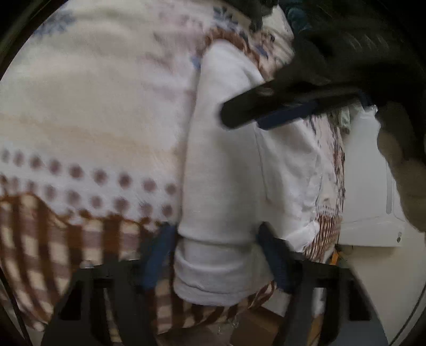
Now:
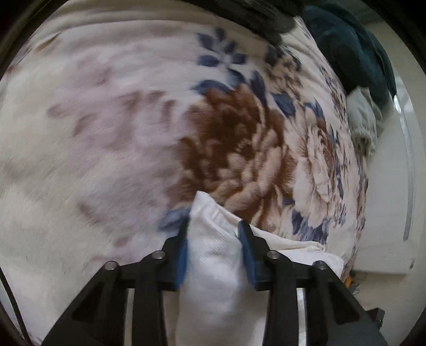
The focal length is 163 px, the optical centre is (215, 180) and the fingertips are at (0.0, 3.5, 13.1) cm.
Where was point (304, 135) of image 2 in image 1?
[274, 70]
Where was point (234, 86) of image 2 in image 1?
[230, 31]
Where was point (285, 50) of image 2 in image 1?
[263, 26]
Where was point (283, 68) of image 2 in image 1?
[261, 35]
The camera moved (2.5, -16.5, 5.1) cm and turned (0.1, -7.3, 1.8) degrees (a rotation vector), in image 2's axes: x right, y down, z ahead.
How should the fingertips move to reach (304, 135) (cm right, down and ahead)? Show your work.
Match in image 1: (274, 70)
Lens distortion: too large to triangulate
Estimated depth: about 19.1 cm
Right of the camera: about 12.0 cm
Down from the camera: about -6.0 cm
Offset = (right, down, depth) - fingertips = (12.0, -6.0, 19.1) - (0.0, 3.5, 13.1) = (12.0, -9.5, 6.0) cm
Is that point where the fingertips would close? no
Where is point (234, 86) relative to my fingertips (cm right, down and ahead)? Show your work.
Match in image 1: (230, 31)
Lens distortion: too large to triangulate
Estimated depth: about 13.6 cm
Right of the camera: about 1.8 cm
Down from the camera: about -8.9 cm
Offset = (right, down, depth) - fingertips = (1.8, -8.9, 13.6) - (0.0, 3.5, 13.1) = (1.8, -12.4, 0.5) cm
Is that point where the fingertips would close? no
